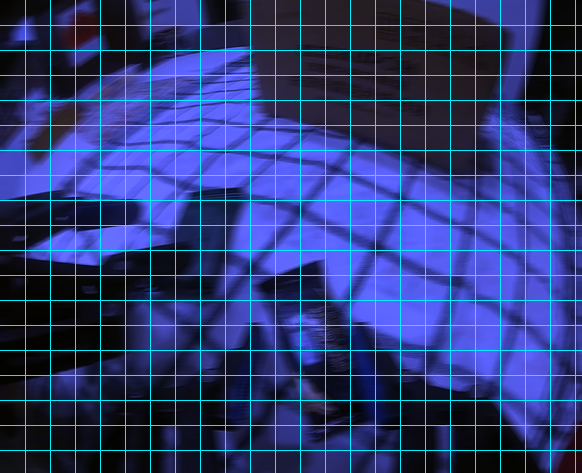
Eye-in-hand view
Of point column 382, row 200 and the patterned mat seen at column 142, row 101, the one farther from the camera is the patterned mat seen at column 142, row 101.
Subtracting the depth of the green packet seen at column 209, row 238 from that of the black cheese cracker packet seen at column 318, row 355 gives -51 mm.
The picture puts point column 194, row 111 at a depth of 324 mm.
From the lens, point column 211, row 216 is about 176 mm away.
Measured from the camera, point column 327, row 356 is 111 mm away.
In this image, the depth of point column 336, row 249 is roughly 158 mm.
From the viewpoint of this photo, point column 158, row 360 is 126 mm away.
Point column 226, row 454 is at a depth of 91 mm.
